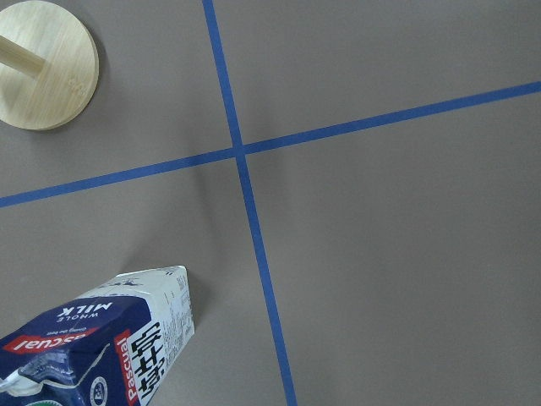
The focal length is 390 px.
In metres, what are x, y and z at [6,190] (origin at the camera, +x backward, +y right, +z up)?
(-0.412, -0.278, 0.015)

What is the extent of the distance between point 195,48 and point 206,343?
0.990 feet

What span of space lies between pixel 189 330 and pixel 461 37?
0.392 meters

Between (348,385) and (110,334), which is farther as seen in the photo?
(348,385)

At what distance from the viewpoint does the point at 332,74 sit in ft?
1.279

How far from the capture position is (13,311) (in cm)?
41.7

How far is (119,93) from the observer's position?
1.316 ft

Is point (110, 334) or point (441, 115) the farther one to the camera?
point (441, 115)

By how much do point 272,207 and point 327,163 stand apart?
0.232ft

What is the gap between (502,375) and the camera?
0.394 m

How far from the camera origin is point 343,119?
391mm

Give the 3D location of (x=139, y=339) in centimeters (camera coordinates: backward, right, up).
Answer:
(-28.0, -9.3, -9.5)

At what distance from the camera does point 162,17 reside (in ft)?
1.297

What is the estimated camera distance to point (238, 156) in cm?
39.8

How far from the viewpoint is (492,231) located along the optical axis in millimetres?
389

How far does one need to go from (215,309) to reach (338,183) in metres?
0.180

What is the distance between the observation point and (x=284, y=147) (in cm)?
39.5

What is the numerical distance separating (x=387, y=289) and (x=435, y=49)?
0.793 feet

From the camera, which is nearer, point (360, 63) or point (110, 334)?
point (110, 334)

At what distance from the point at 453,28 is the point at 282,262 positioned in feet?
0.934

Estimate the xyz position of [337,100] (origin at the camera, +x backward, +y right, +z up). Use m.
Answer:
(-0.391, 0.066, 0.104)
